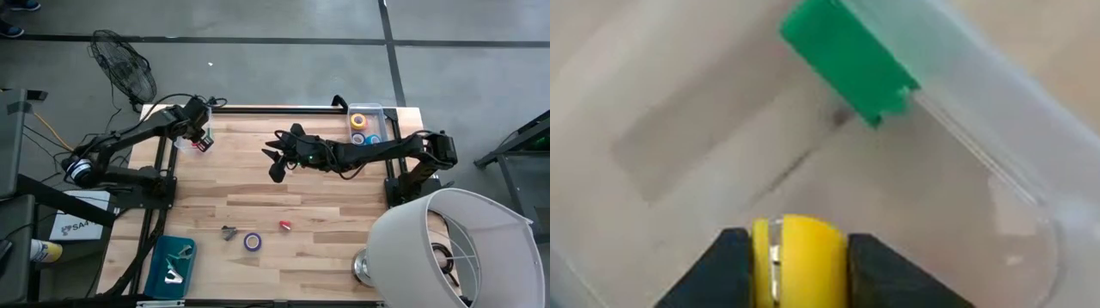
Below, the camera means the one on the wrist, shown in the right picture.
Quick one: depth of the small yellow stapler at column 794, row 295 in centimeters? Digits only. 9.2
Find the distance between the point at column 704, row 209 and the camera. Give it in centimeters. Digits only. 19.9
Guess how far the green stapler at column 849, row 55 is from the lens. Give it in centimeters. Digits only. 16.7
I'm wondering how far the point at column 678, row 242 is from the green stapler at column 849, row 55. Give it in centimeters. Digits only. 8.3
